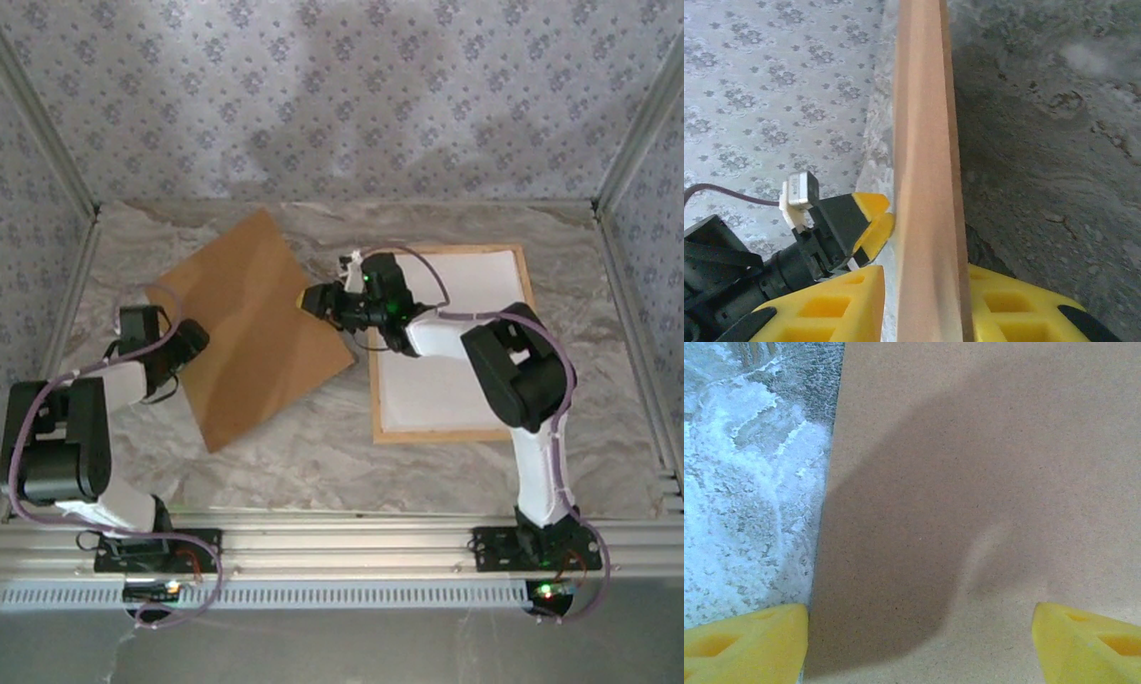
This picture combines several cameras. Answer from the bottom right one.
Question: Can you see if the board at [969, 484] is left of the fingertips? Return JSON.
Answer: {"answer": false}

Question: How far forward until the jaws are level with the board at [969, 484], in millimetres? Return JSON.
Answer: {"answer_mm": 40}

